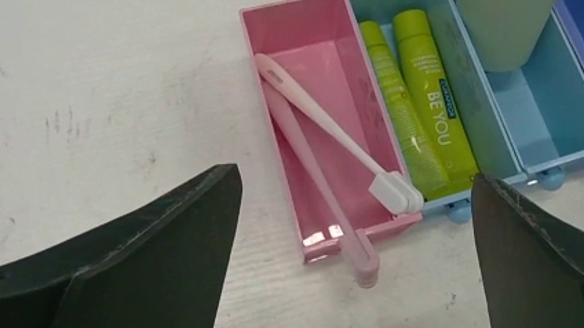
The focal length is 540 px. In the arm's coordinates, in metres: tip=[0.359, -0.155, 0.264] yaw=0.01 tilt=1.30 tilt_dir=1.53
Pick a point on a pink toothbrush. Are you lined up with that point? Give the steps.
Pink toothbrush: at (357, 250)
Going straight down, the gripper lands at: (304, 283)
Gap right in the picture ~ 0.023 m
Gap up in the picture ~ 0.008 m
Picture right, in the arm's axes = (cos(yaw), sin(yaw)) = (cos(0.01), sin(0.01)) = (1.000, 0.010)
Picture up, in the arm's axes = (-sin(yaw), cos(yaw)) = (-0.010, 1.000)
Move = gap right * picture right + gap up * picture up = 0.023 * (1.000, 0.010) + 0.008 * (-0.010, 1.000) = (0.023, 0.008) m
Target = tip + move = (0.359, -0.155) + (0.023, 0.008) = (0.382, -0.147) m
Length of the move = sqrt(0.023**2 + 0.008**2) = 0.024 m
Lined up (within 0.02 m)? 0.024 >= 0.02, so no
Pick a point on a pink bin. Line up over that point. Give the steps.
Pink bin: at (309, 33)
Going straight down, the gripper lands at: (304, 283)
Gap right in the picture ~ -0.008 m
Gap up in the picture ~ 0.178 m
Picture right, in the arm's axes = (cos(yaw), sin(yaw)) = (cos(0.01), sin(0.01)) = (1.000, 0.010)
Picture up, in the arm's axes = (-sin(yaw), cos(yaw)) = (-0.010, 1.000)
Move = gap right * picture right + gap up * picture up = -0.008 * (1.000, 0.010) + 0.178 * (-0.010, 1.000) = (-0.010, 0.178) m
Target = tip + move = (0.359, -0.155) + (-0.010, 0.178) = (0.349, 0.023) m
Length of the move = sqrt((-0.010)**2 + 0.178**2) = 0.178 m
Lined up before the move (within 0.02 m)? 0.178 >= 0.02, so no
